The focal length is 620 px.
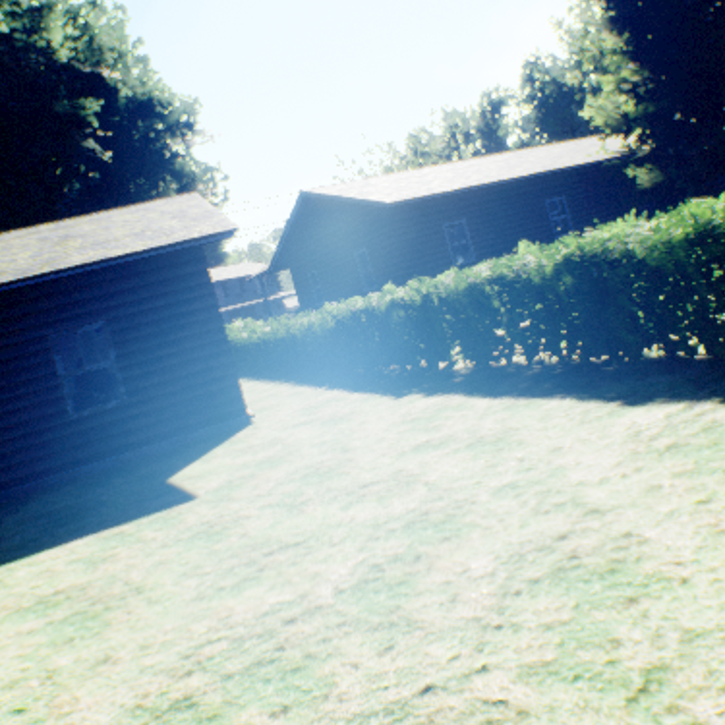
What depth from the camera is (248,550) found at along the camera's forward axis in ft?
17.7

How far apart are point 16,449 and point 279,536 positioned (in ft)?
25.4

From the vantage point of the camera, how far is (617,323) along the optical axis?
25.6 feet

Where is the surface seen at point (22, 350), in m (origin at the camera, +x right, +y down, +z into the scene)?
(-6.18, -0.24, 10.98)

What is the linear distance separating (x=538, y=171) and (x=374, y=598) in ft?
70.0

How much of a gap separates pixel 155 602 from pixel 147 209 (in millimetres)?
12247

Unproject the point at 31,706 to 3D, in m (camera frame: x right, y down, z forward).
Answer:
(-1.95, 2.00, 3.80)

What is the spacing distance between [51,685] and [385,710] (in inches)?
91.4

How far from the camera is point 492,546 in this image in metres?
4.27

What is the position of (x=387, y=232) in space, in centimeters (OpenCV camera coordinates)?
(84, -458, 2123)

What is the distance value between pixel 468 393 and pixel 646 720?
699cm

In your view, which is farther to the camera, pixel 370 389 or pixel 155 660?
pixel 370 389

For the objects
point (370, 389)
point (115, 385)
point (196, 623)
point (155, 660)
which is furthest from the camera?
point (115, 385)

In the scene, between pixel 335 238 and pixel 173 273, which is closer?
pixel 173 273

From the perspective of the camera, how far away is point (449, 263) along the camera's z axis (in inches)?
864

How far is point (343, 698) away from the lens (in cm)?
311

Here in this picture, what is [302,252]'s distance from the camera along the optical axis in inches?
1104

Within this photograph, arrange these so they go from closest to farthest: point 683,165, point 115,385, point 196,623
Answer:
1. point 196,623
2. point 115,385
3. point 683,165

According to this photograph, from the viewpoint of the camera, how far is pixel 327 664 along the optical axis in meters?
3.43

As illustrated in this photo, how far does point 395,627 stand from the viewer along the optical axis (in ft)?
11.8

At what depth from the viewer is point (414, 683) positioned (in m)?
3.09

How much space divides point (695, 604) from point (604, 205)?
25.0 metres
